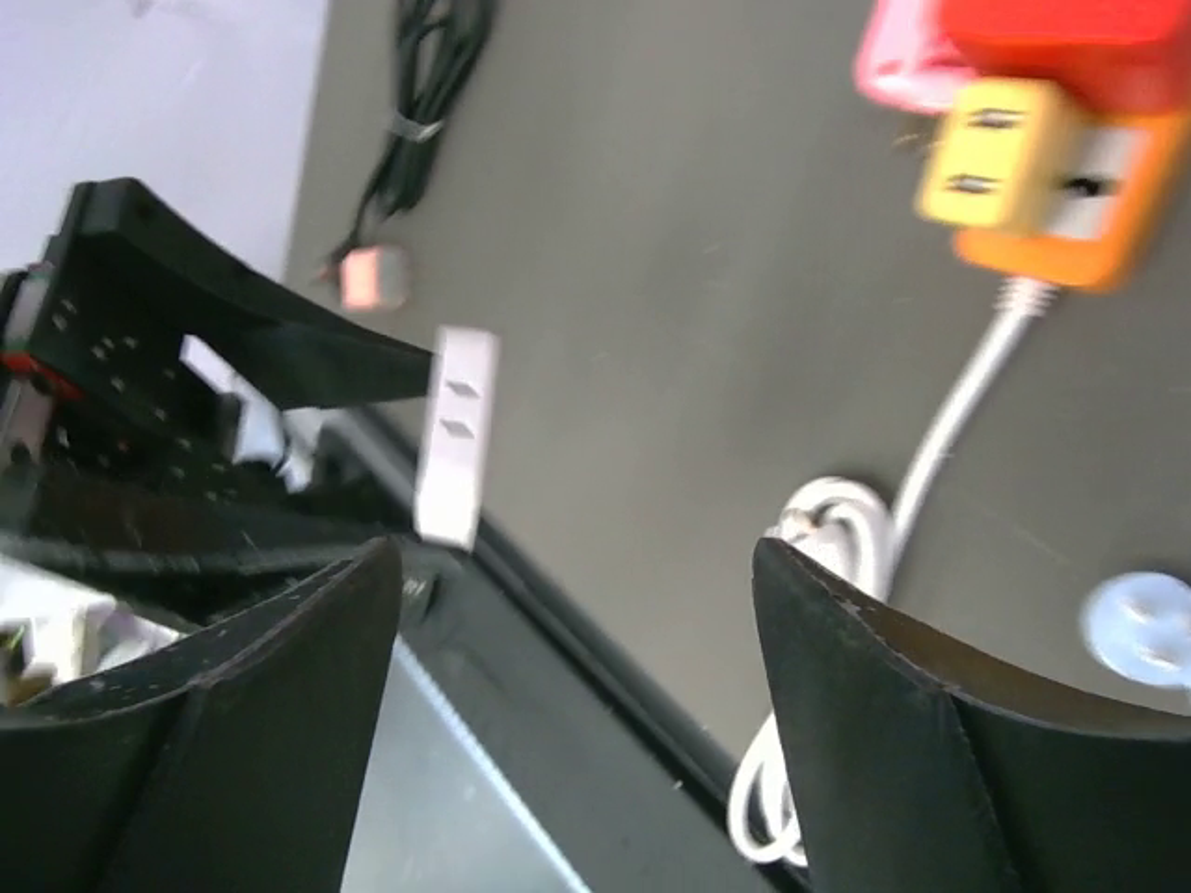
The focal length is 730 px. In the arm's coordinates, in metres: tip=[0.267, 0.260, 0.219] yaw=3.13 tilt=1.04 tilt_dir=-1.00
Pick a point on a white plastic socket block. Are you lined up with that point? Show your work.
White plastic socket block: pixel (449, 497)
Spot straight below the gripper: (917, 481)
Error right in the picture ≈ -0.065 m
Error up in the picture ≈ 0.004 m
Picture right, in the arm's axes = (cos(yaw), sin(yaw)) = (cos(3.13), sin(3.13)) = (-1.000, 0.012)
Picture up, in the arm's axes = (-sin(yaw), cos(yaw)) = (-0.012, -1.000)
Move = error right × picture right + error up × picture up = -0.065 × (-1.000, 0.012) + 0.004 × (-0.012, -1.000) = (0.065, -0.005) m
Target = tip + move = (0.267, 0.260) + (0.065, -0.005) = (0.332, 0.255) m
Length of the move = √(0.065² + (-0.005)²) = 0.065 m
Lined up (within 0.02 m)? 0.065 ≥ 0.02, so no
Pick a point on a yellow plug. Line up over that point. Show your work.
Yellow plug: pixel (1007, 147)
Spot straight below the gripper: (917, 481)
Error right in the picture ≈ 0.047 m
Error up in the picture ≈ 0.104 m
Picture right, in the arm's axes = (cos(yaw), sin(yaw)) = (cos(3.13), sin(3.13)) = (-1.000, 0.012)
Picture up, in the arm's axes = (-sin(yaw), cos(yaw)) = (-0.012, -1.000)
Move = error right × picture right + error up × picture up = 0.047 × (-1.000, 0.012) + 0.104 × (-0.012, -1.000) = (-0.048, -0.103) m
Target = tip + move = (0.267, 0.260) + (-0.048, -0.103) = (0.219, 0.157) m
Length of the move = √((-0.048)² + (-0.103)²) = 0.114 m
Already lined up (within 0.02 m)? 0.114 ≥ 0.02, so no
